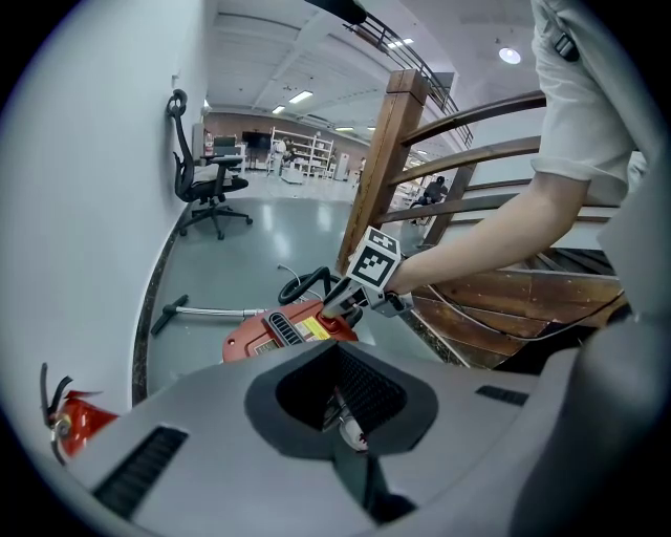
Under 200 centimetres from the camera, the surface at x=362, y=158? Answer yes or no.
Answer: No
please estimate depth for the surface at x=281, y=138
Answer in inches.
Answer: 178.2 inches
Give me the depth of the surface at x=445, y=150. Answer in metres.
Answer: 3.843 metres
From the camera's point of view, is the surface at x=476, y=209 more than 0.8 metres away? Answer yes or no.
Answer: No
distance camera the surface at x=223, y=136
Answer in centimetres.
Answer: 299.9 centimetres
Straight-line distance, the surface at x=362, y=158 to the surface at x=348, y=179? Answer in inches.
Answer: 41.1 inches
